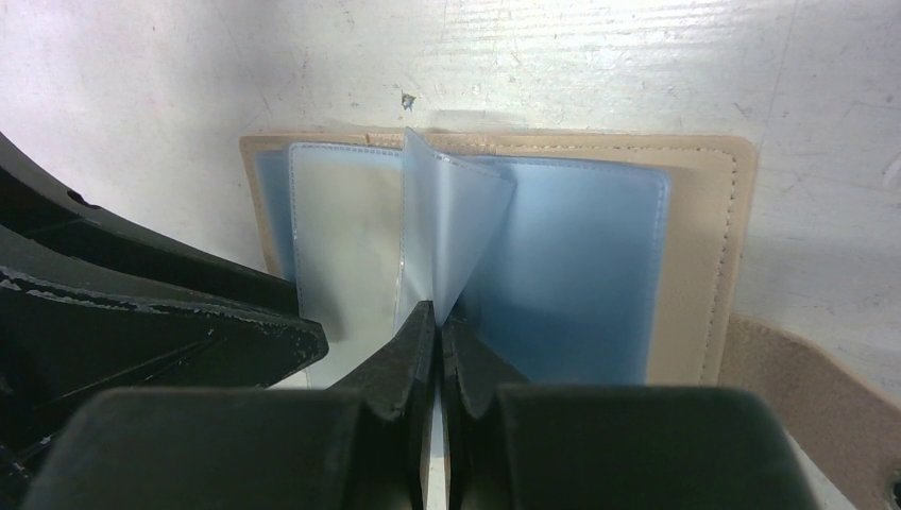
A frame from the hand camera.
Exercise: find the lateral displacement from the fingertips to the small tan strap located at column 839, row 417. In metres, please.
0.085 metres right
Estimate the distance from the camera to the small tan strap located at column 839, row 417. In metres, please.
0.095 metres
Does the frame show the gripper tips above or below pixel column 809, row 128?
below
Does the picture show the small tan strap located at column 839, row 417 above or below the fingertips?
below
